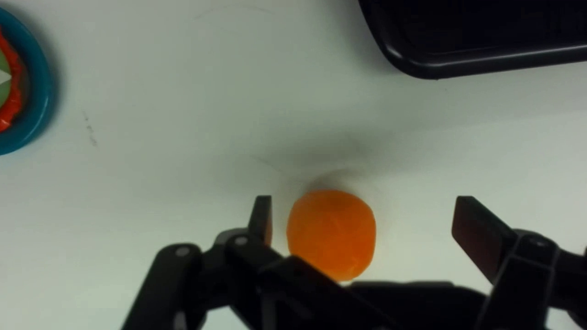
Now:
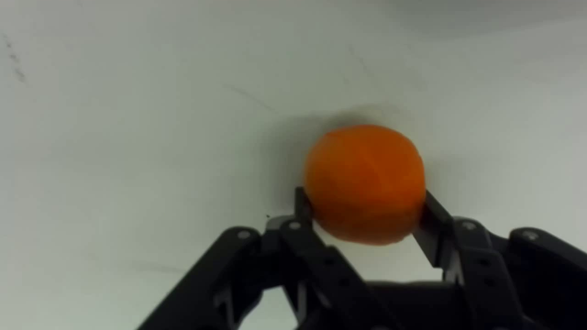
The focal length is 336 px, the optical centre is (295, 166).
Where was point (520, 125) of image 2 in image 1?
[470, 194]
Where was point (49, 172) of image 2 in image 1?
[109, 217]
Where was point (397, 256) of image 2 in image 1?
hidden
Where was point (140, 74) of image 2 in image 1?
[187, 145]
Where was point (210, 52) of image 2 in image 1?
[242, 132]
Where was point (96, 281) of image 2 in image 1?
hidden
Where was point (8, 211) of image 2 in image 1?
[73, 246]
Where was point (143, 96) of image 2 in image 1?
[188, 162]
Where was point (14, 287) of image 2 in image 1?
[72, 308]
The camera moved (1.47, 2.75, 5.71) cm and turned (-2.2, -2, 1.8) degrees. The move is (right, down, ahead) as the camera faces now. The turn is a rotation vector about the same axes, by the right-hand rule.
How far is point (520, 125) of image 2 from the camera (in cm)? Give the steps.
Match in image 1: (470, 194)
Lens distortion: small
Without the rotation = (470, 194) rotated by (2.2, 2, -1.8) degrees = (485, 176)
Parallax in y = 176 - 125 = 51 px
Pixels from centre = 176 - 166 = 10 px
Depth = (focal length · move down - pixels from centre · move ahead) / parallax = (336 · 2.75 - 10 · 5.71) / 51 = (924 - 57.1) / 51 = 866.9 / 51 = 17.0 cm
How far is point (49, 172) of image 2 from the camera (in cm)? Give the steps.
Match in image 1: (109, 217)
Lens distortion: small
Without the rotation = (109, 217) rotated by (2.2, 2, -1.8) degrees = (126, 209)
Parallax in x = 126 - 49 = 77 px
Pixels from centre = 126 - 295 = -169 px
Depth = (focal length · move right - pixels from centre · move ahead) / parallax = (336 · 1.47 - (-169) · 5.71) / 77 = (493.92 - (-964.99)) / 77 = 1458.91 / 77 = 18.9 cm
